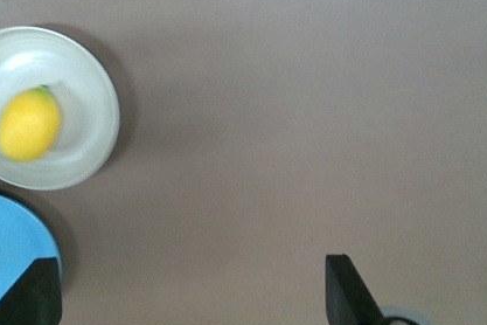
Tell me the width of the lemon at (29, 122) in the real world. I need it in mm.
roughly 81 mm
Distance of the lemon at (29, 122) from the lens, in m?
0.488 m from the camera.
